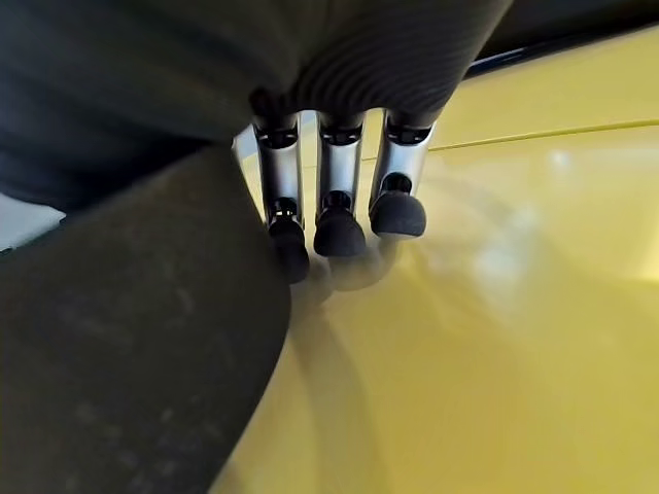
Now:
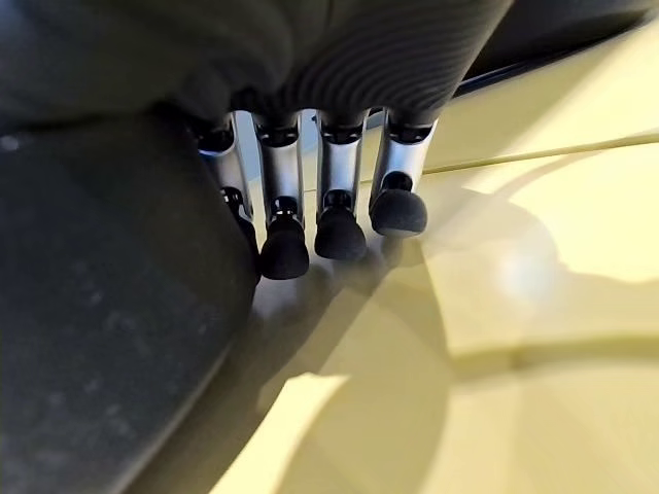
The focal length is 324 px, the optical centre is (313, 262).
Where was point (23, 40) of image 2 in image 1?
on the gripper
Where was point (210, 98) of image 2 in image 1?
on the gripper
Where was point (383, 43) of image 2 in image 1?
on the gripper
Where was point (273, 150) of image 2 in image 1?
on the gripper
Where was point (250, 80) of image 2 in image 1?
on the gripper
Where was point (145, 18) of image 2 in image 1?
on the gripper
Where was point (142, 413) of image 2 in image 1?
on the gripper
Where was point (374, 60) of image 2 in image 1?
on the gripper
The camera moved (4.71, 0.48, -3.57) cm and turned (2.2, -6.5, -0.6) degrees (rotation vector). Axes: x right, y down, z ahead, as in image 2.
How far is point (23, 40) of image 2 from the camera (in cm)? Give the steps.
Same point in image 1: it moves with the camera, so can't triangulate
Depth ~ 3.5 cm
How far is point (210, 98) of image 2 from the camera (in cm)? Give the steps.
Same point in image 1: it moves with the camera, so can't triangulate
Depth ~ 6.5 cm
